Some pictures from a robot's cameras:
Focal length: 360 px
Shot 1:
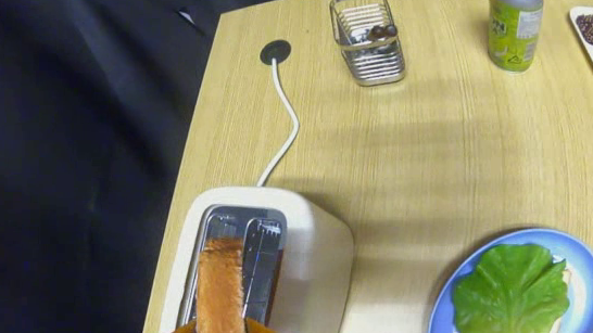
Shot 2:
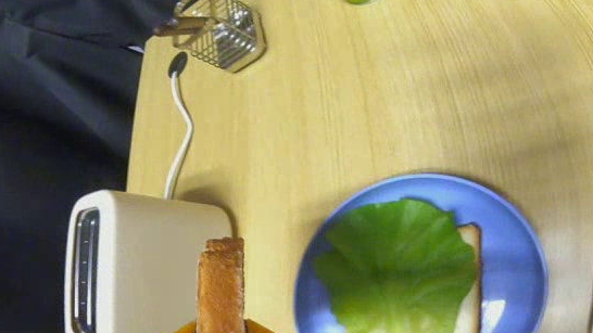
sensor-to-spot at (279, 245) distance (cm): 37
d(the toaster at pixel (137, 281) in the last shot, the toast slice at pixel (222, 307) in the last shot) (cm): 21
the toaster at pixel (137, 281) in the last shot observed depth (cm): 28
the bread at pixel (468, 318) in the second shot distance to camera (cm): 21
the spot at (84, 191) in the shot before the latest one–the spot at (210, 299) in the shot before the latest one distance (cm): 72
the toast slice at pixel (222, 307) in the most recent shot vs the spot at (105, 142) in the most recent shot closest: toast slice at pixel (222, 307) in the most recent shot
